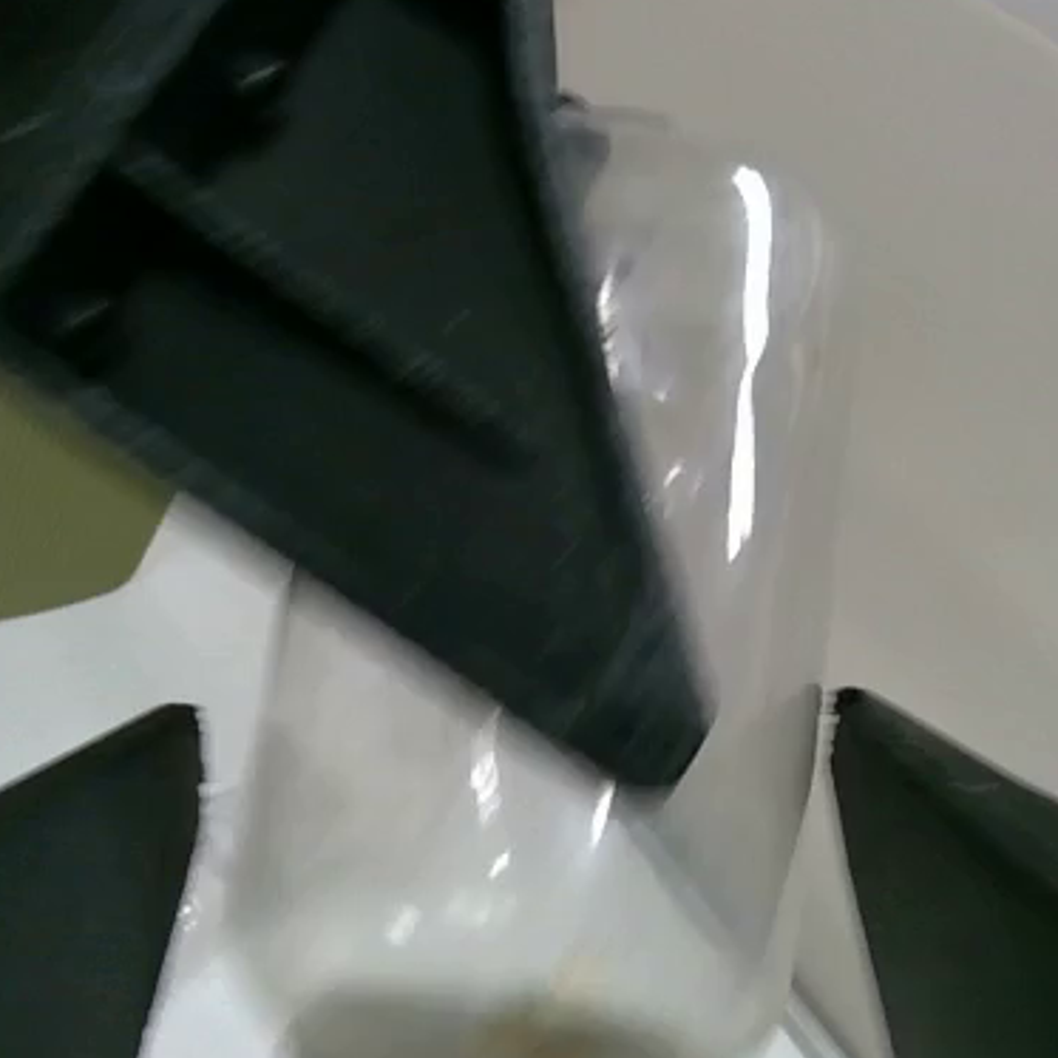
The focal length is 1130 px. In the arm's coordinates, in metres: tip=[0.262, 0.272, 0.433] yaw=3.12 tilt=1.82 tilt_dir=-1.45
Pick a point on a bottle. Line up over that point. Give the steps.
Bottle: at (514, 954)
Where the gripper would land: below the picture
Gap right in the picture: about 0.001 m
Gap up in the picture: about -0.037 m, after correcting for the viewing angle (in raw pixels, the point is above the landing spot)
Picture right, in the arm's axes = (cos(yaw), sin(yaw)) = (cos(3.12), sin(3.12)) = (-1.000, 0.022)
Picture up, in the arm's axes = (-sin(yaw), cos(yaw)) = (-0.022, -1.000)
Move = gap right * picture right + gap up * picture up = 0.001 * (-1.000, 0.022) + (-0.037) * (-0.022, -1.000) = (0.000, 0.037) m
Goal = tip + move = (0.262, 0.272) + (0.000, 0.037) = (0.262, 0.309) m
Length of the move = sqrt(0.000^2 + 0.037^2) = 0.037 m
Lined up already (within 0.02 m)? 0.037 >= 0.02, so no
